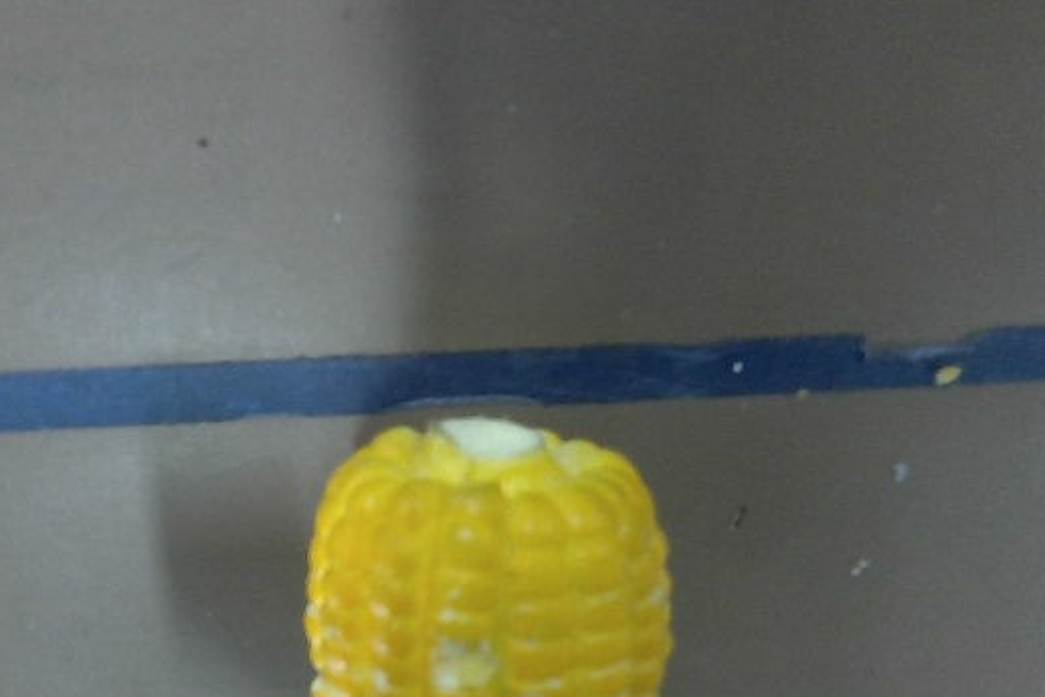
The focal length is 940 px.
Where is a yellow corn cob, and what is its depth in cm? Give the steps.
Location: (490, 641)
Opposite edges: (316, 670), (663, 670)
Apparent size = 663 − 316 = 347 px
True size ≈ 4.6 cm
Depth = focal length × true size ÷ apparent size = 940 × 4.6 ÷ 347 = 12.5 cm
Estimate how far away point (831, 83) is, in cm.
15.5
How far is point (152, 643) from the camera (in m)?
0.174
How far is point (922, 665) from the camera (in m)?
0.186
